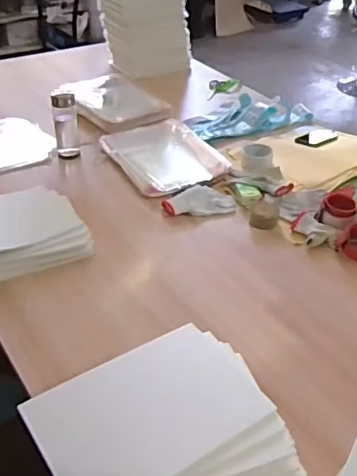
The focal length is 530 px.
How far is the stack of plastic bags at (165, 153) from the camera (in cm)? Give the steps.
Opposite edges: (100, 138), (230, 166)
True span ~ 35.6 cm
Span in the image = sqrt((230 - 100)**2 + (166 - 138)**2) = 133 px
Depth = focal length * true span / span in the image = 530 * 35.6 / 133 = 141.9 cm
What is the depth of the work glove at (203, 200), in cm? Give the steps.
Opposite edges: (161, 202), (235, 202)
True span ~ 18.1 cm
Span in the image = 235 - 161 = 74 px
Depth = focal length * true span / span in the image = 530 * 18.1 / 74 = 129.6 cm
